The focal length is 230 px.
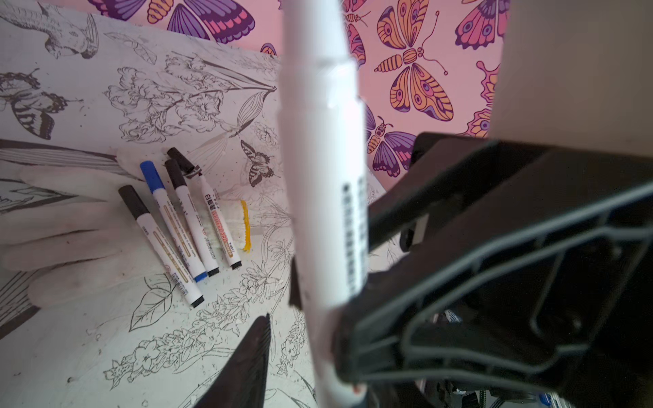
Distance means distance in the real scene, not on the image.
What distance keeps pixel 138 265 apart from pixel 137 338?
0.199ft

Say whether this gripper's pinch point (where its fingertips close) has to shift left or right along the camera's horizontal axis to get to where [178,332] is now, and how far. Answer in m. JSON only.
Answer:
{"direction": "left", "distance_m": 0.132}

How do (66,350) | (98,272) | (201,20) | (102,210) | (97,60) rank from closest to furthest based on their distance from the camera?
(66,350)
(98,272)
(102,210)
(97,60)
(201,20)

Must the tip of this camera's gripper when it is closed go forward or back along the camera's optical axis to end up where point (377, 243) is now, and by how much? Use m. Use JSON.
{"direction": "back", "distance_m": 0.032}

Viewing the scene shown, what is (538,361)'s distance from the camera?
0.206 feet

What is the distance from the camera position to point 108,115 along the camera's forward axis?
28.1 centimetres

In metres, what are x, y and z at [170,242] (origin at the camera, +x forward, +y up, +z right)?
(0.245, -0.043, -0.155)

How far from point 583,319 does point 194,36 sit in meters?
0.615

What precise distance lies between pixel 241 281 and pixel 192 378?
0.096 meters

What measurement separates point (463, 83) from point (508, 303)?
614 millimetres

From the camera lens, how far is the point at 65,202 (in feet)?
0.699

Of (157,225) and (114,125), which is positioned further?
(114,125)

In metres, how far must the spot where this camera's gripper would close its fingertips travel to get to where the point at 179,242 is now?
0.205

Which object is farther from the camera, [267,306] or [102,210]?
[267,306]

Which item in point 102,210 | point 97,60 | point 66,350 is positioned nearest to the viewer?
point 66,350

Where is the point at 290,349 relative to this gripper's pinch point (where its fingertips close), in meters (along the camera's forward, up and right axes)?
(0.183, -0.119, -0.030)

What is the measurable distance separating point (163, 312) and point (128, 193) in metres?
0.118

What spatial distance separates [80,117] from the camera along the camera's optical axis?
0.851 feet

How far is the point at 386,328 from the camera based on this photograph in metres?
0.046

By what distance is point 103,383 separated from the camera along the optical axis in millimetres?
177

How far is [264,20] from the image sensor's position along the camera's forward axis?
55.0 cm

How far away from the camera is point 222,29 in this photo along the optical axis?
500 mm

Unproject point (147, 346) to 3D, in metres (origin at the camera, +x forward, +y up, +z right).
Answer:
(0.202, -0.122, -0.148)

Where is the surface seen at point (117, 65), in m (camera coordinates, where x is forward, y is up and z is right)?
(0.323, 0.178, -0.279)

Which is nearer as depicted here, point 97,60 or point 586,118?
point 586,118

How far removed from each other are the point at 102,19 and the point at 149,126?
0.196 metres

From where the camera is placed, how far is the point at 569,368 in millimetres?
65
